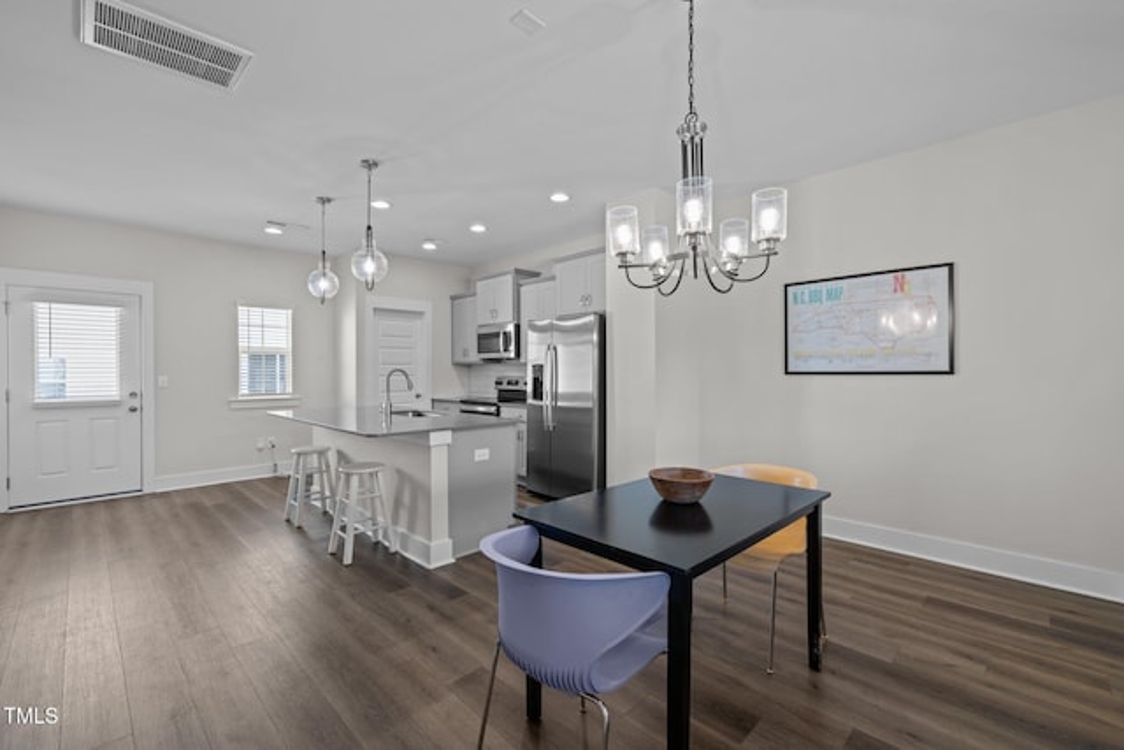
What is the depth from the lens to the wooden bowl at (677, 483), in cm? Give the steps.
Edge pixels: (648, 478), (714, 478)
Real size across the line of sight ≈ 26.0 cm
Size in the image = 714 − 648 = 66 px
Focal length ≈ 500 px
Depth = focal length × real size ÷ size in the image = 500 × 26.0 ÷ 66 = 197.0 cm
